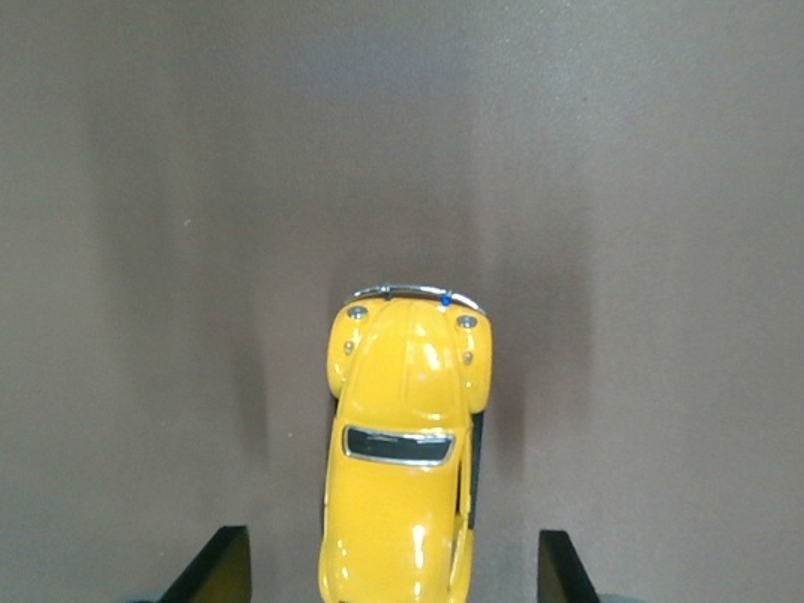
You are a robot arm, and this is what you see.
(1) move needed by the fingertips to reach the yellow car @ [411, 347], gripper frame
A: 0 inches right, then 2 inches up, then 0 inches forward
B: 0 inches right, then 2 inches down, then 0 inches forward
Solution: A
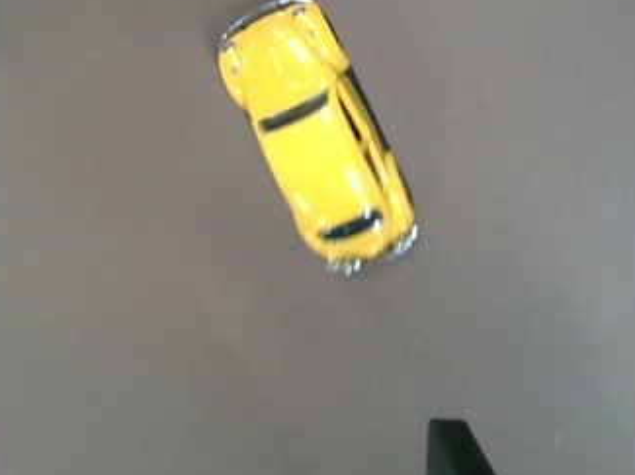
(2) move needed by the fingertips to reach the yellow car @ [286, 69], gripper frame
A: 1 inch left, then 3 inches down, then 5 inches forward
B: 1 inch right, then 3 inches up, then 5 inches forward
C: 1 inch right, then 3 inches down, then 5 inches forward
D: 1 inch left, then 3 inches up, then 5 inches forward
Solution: B
